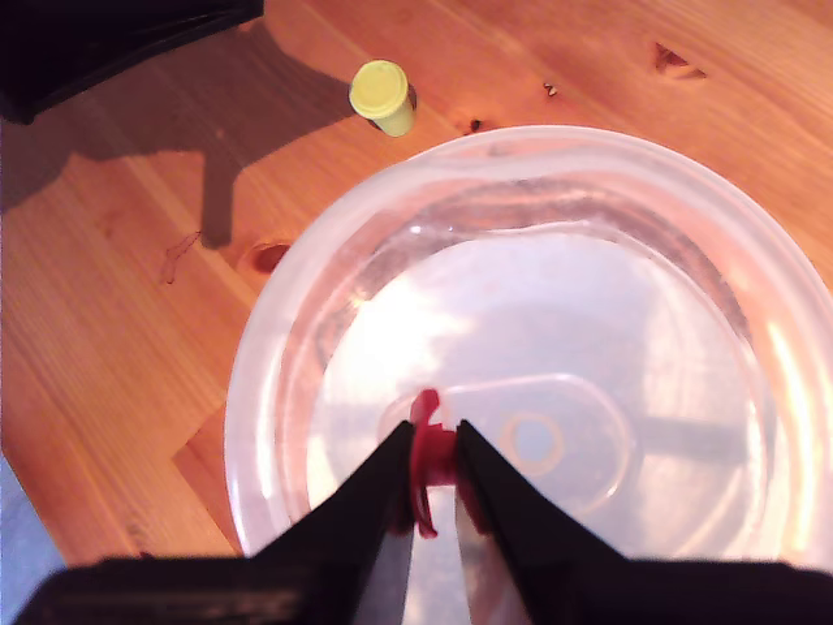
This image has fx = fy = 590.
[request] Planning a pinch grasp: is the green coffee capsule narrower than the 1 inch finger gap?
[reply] no
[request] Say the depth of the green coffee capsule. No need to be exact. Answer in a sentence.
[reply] From the lens, the green coffee capsule is about 12 inches away.
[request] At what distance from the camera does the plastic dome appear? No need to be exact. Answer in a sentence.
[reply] The plastic dome has a depth from the camera of 8 inches.
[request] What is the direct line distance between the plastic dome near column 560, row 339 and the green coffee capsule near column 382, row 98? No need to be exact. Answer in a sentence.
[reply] The distance of the plastic dome from the green coffee capsule is about 7 inches.
